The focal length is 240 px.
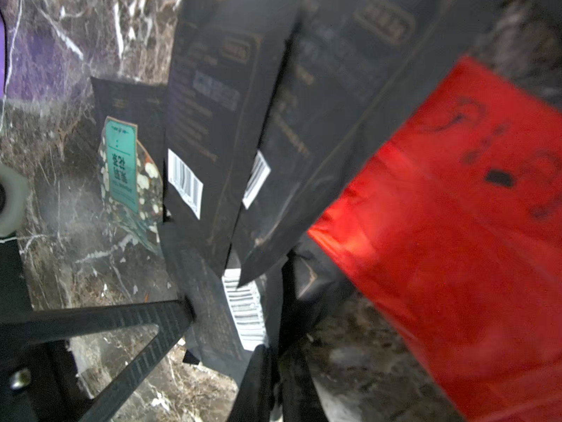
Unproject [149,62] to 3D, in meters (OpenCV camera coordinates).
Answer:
(-0.069, -0.073, 0.123)

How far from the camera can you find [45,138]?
8.88 inches

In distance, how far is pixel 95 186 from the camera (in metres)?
0.179

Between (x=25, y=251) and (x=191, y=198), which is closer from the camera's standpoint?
(x=191, y=198)

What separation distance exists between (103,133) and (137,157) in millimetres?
43

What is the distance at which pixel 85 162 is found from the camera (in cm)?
18.3

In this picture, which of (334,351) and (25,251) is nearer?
(334,351)

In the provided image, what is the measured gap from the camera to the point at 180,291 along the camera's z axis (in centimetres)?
13.3

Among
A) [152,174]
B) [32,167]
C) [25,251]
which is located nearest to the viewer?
[152,174]

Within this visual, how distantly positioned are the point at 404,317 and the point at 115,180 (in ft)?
0.554

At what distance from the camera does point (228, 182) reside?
0.289 ft

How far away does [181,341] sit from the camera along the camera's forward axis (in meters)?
0.141

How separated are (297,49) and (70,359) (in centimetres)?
15.0

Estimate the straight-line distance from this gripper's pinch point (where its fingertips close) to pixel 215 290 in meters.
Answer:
0.036

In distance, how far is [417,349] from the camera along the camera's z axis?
0.061 metres

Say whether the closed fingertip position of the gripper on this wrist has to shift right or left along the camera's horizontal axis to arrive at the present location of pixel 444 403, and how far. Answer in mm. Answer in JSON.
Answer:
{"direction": "right", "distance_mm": 51}

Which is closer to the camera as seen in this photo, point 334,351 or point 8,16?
point 334,351

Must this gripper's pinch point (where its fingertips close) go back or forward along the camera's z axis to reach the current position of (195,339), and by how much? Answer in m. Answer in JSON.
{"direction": "forward", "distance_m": 0.035}

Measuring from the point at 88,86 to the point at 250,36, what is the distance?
0.156 m

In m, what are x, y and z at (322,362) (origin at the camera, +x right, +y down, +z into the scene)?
(0.016, 0.054, 0.090)

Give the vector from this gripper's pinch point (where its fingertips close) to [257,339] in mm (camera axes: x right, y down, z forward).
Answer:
(-7, -4, 1)

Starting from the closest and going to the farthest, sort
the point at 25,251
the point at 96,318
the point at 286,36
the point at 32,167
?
the point at 286,36 < the point at 96,318 < the point at 32,167 < the point at 25,251

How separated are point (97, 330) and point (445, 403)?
0.131 m

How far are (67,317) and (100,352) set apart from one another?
179mm

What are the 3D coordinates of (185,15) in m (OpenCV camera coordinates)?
(-0.041, -0.078, 0.102)

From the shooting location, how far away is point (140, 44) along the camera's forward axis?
125mm

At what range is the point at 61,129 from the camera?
0.658 ft
